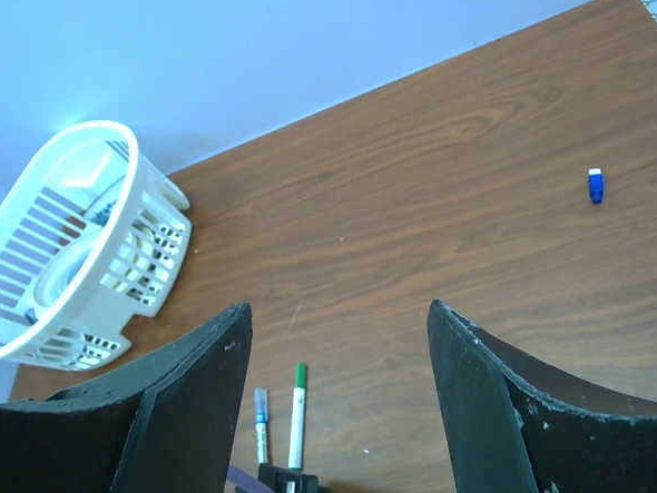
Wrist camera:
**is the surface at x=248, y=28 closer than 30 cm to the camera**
No.

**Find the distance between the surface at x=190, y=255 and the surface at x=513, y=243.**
49.4 cm.

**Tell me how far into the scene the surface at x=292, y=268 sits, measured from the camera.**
61.4 cm.

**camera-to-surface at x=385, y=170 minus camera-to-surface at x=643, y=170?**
16.2 cm.

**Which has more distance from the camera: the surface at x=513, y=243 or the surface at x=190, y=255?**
The surface at x=190, y=255.

